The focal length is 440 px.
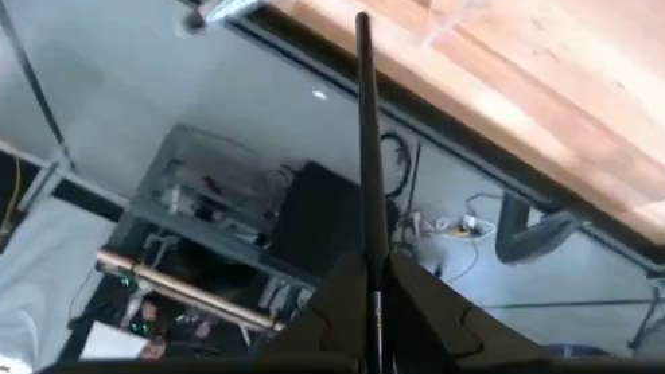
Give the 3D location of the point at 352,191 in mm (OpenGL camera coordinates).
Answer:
(108, -27, -2398)

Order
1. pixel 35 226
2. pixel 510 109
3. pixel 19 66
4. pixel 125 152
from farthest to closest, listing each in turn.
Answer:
1. pixel 35 226
2. pixel 125 152
3. pixel 19 66
4. pixel 510 109

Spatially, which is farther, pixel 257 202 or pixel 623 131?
pixel 257 202

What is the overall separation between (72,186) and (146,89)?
2148 millimetres

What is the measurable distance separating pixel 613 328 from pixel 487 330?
342.7 centimetres

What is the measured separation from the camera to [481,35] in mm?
243

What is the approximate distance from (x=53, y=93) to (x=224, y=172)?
3.864 ft

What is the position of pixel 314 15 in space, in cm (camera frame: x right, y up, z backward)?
(-1.1, 10.6, -27.3)

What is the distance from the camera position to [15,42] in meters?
2.369

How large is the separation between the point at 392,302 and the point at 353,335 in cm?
2.5

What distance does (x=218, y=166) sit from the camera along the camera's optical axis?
2876mm

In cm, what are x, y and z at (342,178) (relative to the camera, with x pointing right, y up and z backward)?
(5.7, 4.7, -241.9)

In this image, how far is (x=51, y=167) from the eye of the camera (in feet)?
12.902

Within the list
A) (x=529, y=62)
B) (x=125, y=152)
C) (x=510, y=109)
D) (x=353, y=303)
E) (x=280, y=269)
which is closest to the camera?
(x=353, y=303)

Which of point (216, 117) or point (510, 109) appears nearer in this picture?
point (510, 109)

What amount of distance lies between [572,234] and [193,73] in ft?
6.438

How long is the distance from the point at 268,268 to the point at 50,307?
8.079 ft

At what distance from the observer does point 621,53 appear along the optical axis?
8.69 inches

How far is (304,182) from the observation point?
2.384 metres

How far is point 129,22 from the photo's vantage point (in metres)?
1.854

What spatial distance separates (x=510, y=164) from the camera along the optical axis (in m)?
0.322

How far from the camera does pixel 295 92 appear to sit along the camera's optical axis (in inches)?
73.96
